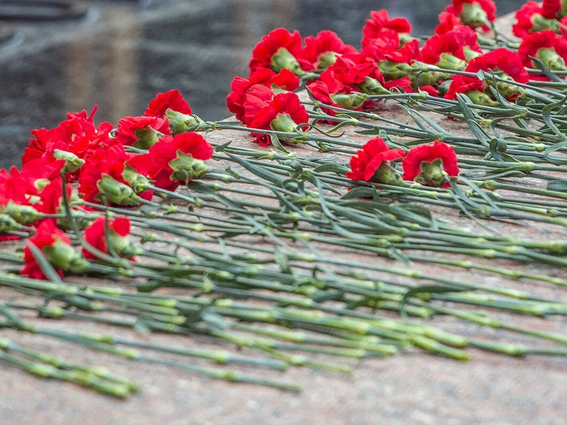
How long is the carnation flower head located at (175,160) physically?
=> It measures roughly 0.06 m.
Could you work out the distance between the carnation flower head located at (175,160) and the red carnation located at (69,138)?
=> Somewhere around 0.13 m.
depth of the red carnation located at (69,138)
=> I'd estimate 1.49 m.
